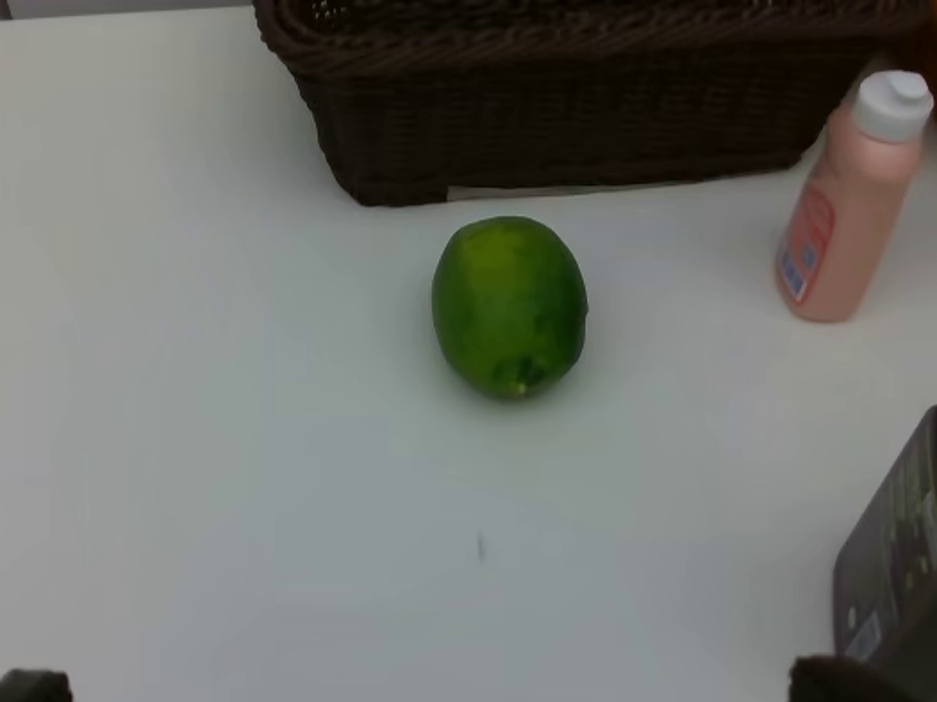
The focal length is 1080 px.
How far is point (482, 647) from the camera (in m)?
0.382
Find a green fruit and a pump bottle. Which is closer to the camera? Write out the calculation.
Green fruit: pixel (511, 306), depth ≈ 41.8 cm
Pump bottle: pixel (905, 568), depth ≈ 32.4 cm
Comparison: 32.4 < 41.8
Closer: pump bottle
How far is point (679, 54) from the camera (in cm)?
45.0
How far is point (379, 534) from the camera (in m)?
0.412
